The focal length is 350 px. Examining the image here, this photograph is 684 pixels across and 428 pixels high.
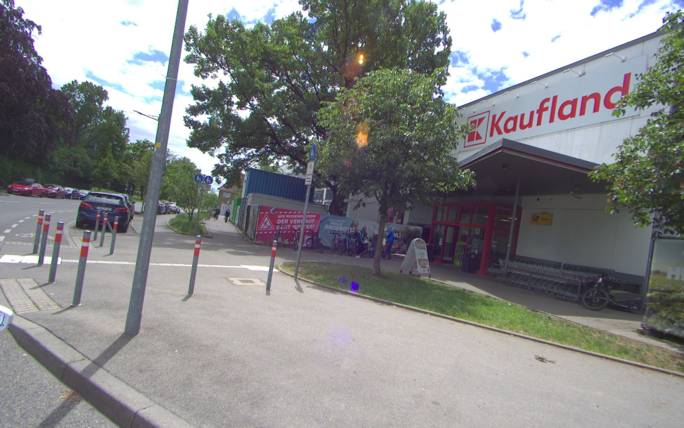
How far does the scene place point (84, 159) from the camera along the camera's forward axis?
5327 centimetres

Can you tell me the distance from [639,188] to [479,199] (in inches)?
600

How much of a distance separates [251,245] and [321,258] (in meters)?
4.02

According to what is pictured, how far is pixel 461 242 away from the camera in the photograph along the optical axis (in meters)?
22.3

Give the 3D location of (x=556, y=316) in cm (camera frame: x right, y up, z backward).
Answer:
(508, -212, -838)

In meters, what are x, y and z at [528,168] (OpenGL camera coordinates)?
(6.57, 1.88, -12.48)

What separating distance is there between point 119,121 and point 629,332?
78.9 m

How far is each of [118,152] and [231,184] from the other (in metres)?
61.1

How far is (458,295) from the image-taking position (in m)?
9.46

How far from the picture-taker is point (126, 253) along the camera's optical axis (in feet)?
31.2

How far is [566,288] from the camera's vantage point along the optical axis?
42.5ft

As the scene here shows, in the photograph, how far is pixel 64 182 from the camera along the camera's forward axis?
50691 millimetres

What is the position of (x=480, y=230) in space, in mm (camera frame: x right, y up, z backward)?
(7165, -361, -18414)

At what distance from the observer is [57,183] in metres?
48.6

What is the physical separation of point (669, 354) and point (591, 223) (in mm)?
10868

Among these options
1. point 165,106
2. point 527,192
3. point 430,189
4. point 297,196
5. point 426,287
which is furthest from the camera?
point 297,196

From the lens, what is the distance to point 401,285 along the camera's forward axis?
975 cm

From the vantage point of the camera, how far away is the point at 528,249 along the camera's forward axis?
17772 mm

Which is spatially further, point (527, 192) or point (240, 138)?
point (240, 138)

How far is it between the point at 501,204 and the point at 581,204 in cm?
450

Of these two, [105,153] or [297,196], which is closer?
[297,196]

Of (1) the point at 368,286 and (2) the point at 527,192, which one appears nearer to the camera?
(1) the point at 368,286

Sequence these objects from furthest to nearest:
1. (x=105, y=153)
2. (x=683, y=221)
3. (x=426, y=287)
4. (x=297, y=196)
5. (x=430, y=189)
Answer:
(x=105, y=153) > (x=297, y=196) > (x=430, y=189) > (x=426, y=287) > (x=683, y=221)
